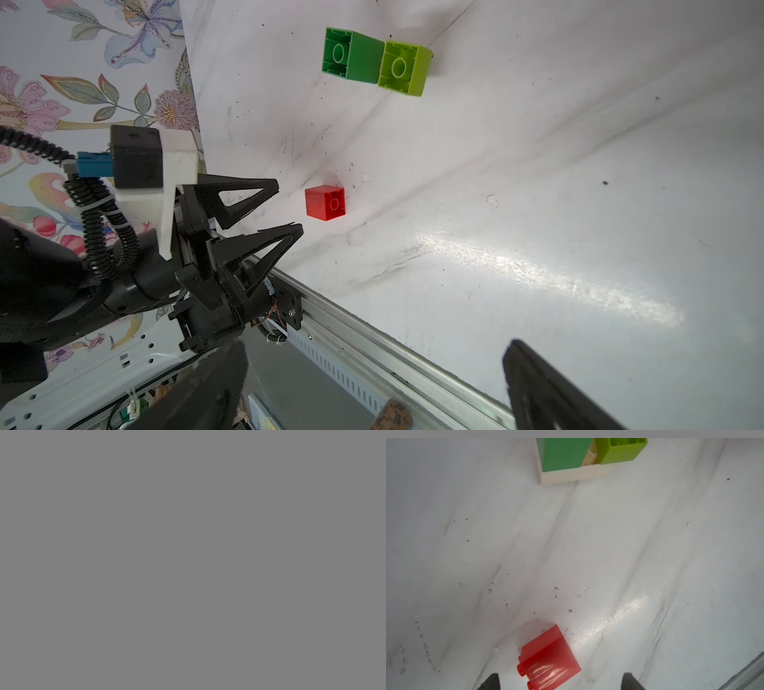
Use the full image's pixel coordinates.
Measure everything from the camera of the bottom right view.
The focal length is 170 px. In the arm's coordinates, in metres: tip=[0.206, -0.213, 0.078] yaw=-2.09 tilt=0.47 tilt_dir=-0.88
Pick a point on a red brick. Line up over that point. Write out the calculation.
Red brick: pixel (547, 662)
Going straight down, the gripper lands at: (553, 656)
Error right in the image ≈ -0.004 m
Error up in the image ≈ -0.003 m
Image right, in the arm's axes = (cos(yaw), sin(yaw)) = (cos(-2.09), sin(-2.09)) = (-0.496, -0.868)
Image up, in the arm's axes = (-sin(yaw), cos(yaw)) = (0.868, -0.496)
Move = error right × image right + error up × image up = -0.004 × (-0.496, -0.868) + (-0.003) × (0.868, -0.496) = (-0.001, 0.005) m
New position = tip + move = (0.206, -0.213) + (-0.001, 0.005) = (0.205, -0.208) m
Length of the move = √((-0.001)² + 0.005²) = 0.005 m
Lined up already (within 0.02 m)? 0.005 < 0.02, so yes
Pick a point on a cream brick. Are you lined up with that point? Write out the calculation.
Cream brick: pixel (573, 477)
Going straight down, the gripper lands at: (553, 656)
Error right in the image ≈ 0.022 m
Error up in the image ≈ 0.139 m
Image right, in the arm's axes = (cos(yaw), sin(yaw)) = (cos(-2.09), sin(-2.09)) = (-0.496, -0.868)
Image up, in the arm's axes = (-sin(yaw), cos(yaw)) = (0.868, -0.496)
Move = error right × image right + error up × image up = 0.022 × (-0.496, -0.868) + 0.139 × (0.868, -0.496) = (0.110, -0.088) m
New position = tip + move = (0.206, -0.213) + (0.110, -0.088) = (0.316, -0.301) m
Length of the move = √(0.110² + (-0.088)²) = 0.141 m
Lined up (within 0.02 m)? 0.141 ≥ 0.02, so no
